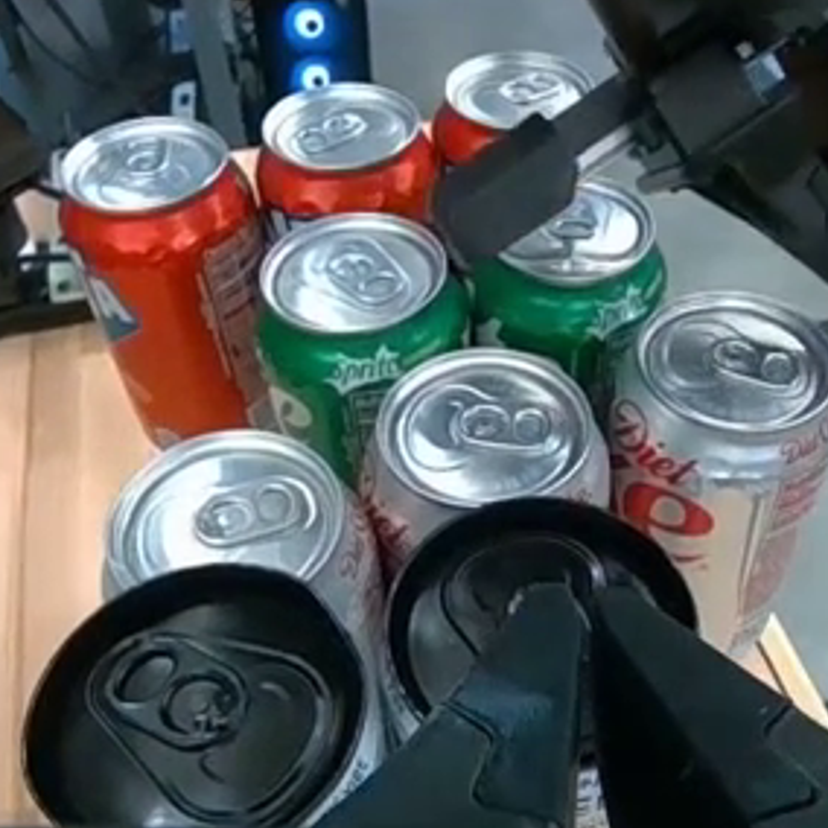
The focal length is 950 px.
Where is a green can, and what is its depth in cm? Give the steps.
Location: (362, 295)
Opposite edges: (274, 414), (420, 228)
Size in pixels = √((420 - 274)² + (414 - 228)²) = 236 px
Actual size ≈ 7.2 cm
Distance = focal length × actual size / size in pixels = 950 × 7.2 / 236 = 29.0 cm
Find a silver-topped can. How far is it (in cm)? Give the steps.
Location: (345, 158)
Opposite edges: (259, 161), (433, 147)
Size in pixels = √((433 - 259)² + (161 - 147)²) = 175 px
Actual size ≈ 6.0 cm
Distance = focal length × actual size / size in pixels = 950 × 6.0 / 175 = 32.6 cm
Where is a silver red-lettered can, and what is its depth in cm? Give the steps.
Location: (727, 397)
Opposite edges: (610, 418), (815, 503)
Size in pixels = √((815 - 610)² + (503 - 418)²) = 222 px
Actual size ≈ 6.2 cm
Distance = focal length × actual size / size in pixels = 950 × 6.2 / 222 = 26.5 cm
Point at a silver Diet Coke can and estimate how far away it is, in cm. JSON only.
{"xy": [234, 500], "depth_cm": 22.8}
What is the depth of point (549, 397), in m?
0.246
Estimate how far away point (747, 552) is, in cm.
26.6
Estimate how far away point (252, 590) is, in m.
0.166
